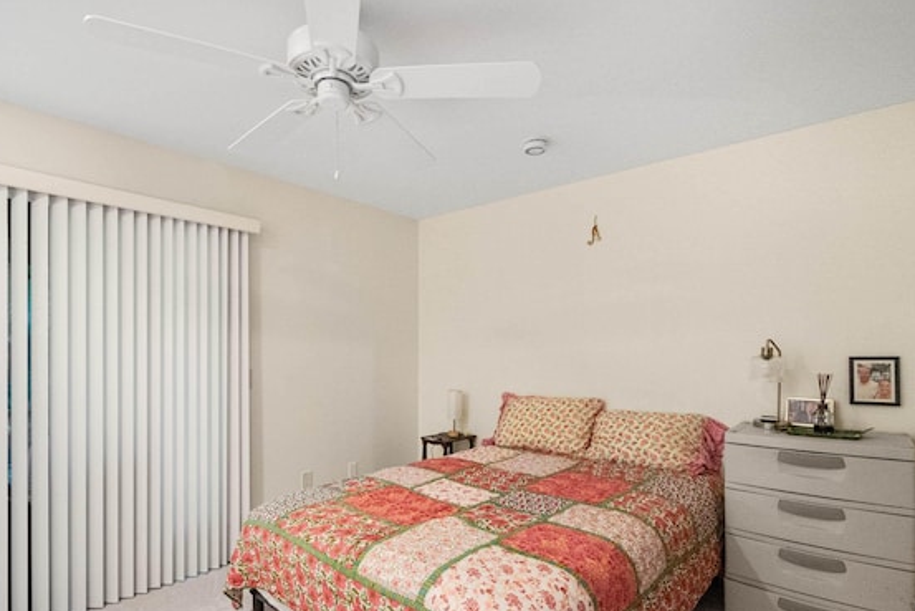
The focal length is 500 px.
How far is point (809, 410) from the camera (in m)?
2.504
